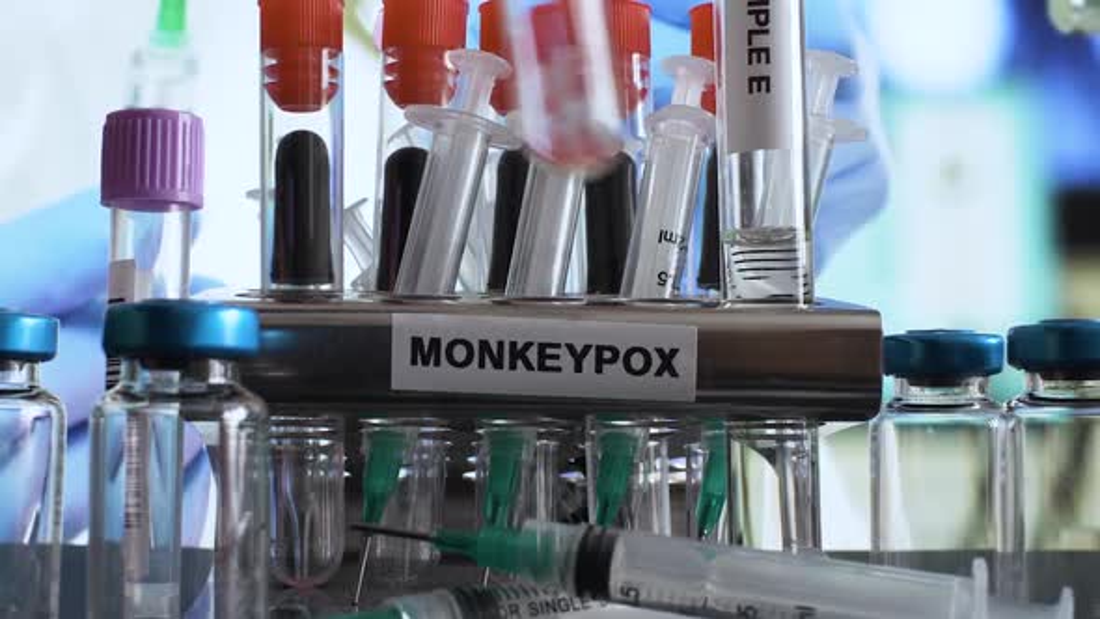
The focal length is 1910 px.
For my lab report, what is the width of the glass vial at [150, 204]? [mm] 17 mm
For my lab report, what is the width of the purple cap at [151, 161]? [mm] 17 mm
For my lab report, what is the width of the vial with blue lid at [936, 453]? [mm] 23 mm
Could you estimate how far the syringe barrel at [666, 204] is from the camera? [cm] 33.1 cm
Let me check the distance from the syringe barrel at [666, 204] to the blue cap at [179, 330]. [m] 0.099 m
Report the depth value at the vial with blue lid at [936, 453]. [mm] 340 mm
